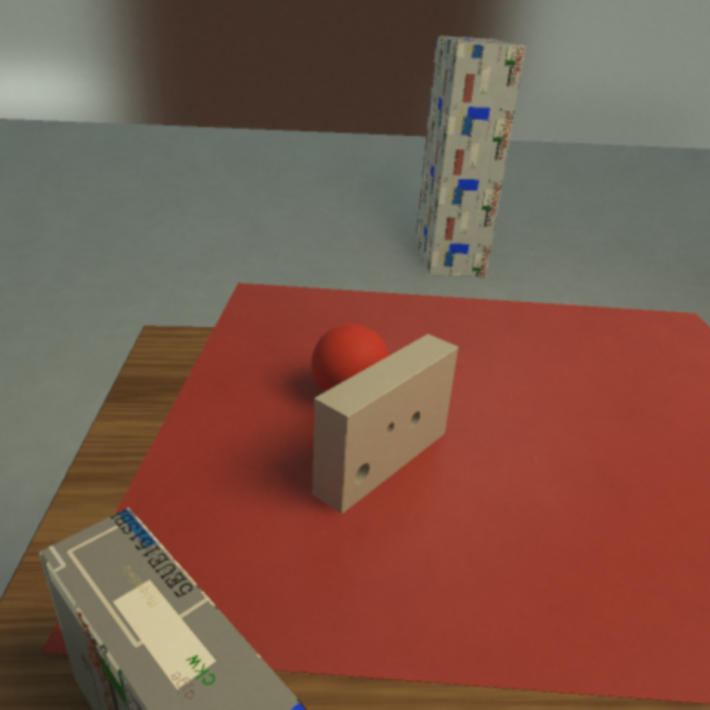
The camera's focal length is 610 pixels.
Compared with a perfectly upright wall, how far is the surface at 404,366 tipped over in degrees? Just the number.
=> 90
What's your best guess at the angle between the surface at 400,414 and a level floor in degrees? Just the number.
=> 89
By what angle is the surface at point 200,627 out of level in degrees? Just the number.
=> 0
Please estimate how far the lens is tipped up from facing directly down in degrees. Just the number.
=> 60
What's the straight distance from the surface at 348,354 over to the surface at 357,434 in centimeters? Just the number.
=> 9
